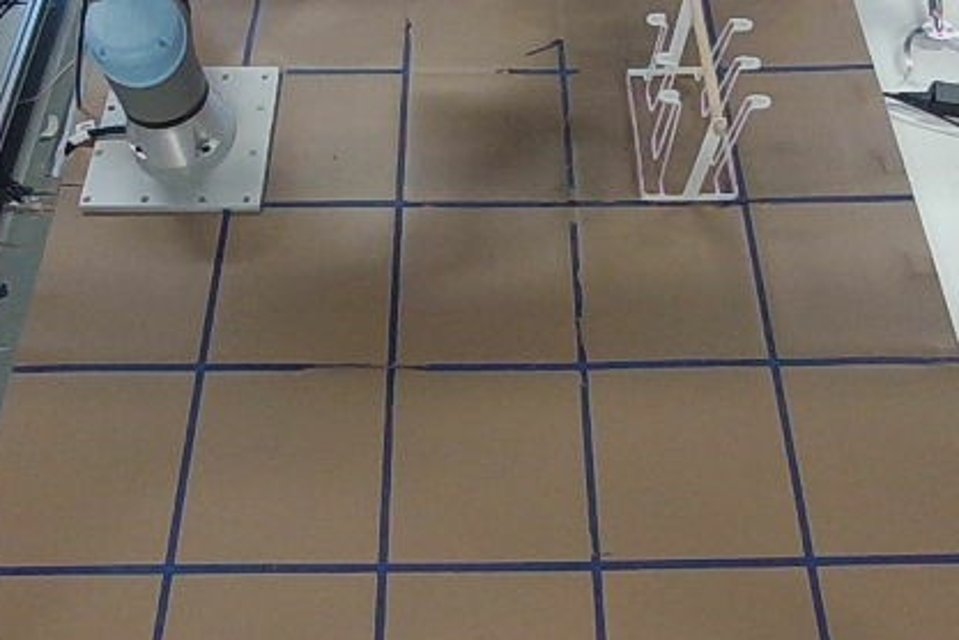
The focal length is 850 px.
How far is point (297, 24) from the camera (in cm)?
134.6
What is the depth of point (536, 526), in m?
0.964
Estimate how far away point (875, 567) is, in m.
0.938
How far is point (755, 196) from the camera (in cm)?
117.8
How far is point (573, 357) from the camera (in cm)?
106.4
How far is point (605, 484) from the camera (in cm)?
98.8
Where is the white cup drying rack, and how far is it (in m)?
(709, 123), 1.027 m
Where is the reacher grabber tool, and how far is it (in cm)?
(937, 31), 141.2 cm
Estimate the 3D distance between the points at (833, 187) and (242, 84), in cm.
87.0
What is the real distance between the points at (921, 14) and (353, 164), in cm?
99.7
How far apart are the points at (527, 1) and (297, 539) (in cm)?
88.2
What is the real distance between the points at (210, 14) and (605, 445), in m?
0.913
